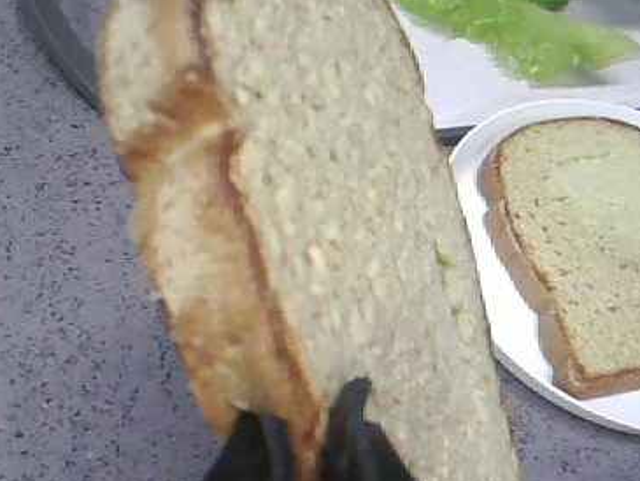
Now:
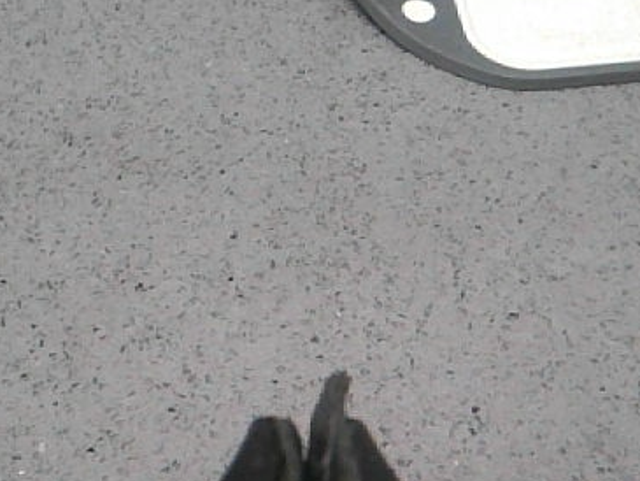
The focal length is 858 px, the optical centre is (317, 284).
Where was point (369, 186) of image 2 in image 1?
[77, 270]
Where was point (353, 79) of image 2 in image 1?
[63, 157]
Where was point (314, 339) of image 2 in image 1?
[19, 434]
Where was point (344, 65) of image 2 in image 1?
[53, 142]
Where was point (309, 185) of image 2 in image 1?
[15, 270]
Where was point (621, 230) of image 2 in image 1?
hidden
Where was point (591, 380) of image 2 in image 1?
hidden
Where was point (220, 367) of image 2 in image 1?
out of view
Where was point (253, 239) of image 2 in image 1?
out of view
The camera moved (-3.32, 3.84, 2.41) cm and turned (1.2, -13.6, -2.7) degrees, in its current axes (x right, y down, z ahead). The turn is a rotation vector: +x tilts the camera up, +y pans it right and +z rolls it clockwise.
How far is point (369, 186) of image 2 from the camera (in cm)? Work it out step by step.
In image 1: (77, 270)
Lens distortion: small
Corrected for the turn = (77, 270) rotated by (-1.2, 13.6, 2.7) degrees = (287, 282)
Shift in y = 282 - 186 = 96 px
Pixels from centre = 282 - 284 = -2 px
Depth = (focal length · move down - pixels from centre · move ahead) / shift = (858 · 3.84 - (-2) · 2.41) / 96 = (3294.72 - (-4.82)) / 96 = 3299.54 / 96 = 34.4 cm
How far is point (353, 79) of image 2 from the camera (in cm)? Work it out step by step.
In image 1: (63, 157)
Lens distortion: small
Corrected for the turn = (63, 157) rotated by (-1.2, 13.6, 2.7) degrees = (280, 173)
Shift in y = 173 - 79 = 94 px
Pixels from centre = 173 - 284 = -111 px
Depth = (focal length · move down - pixels from centre · move ahead) / shift = (858 · 3.84 - (-111) · 2.41) / 94 = (3294.72 - (-267.51)) / 94 = 3562.23 / 94 = 37.9 cm
